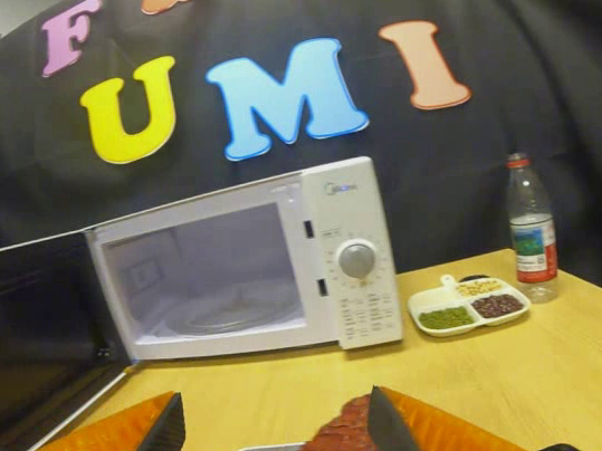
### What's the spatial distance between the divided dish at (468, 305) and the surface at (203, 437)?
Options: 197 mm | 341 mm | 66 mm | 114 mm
341 mm

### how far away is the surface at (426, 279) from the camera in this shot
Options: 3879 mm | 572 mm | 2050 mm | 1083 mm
572 mm

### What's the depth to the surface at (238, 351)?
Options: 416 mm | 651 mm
416 mm

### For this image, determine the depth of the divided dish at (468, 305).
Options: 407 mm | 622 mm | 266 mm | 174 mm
407 mm

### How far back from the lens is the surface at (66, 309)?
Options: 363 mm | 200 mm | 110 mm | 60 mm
363 mm

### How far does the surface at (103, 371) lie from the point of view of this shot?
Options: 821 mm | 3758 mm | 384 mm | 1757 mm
384 mm

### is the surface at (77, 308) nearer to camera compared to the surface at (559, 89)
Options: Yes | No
Yes

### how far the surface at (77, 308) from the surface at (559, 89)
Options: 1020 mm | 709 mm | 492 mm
1020 mm

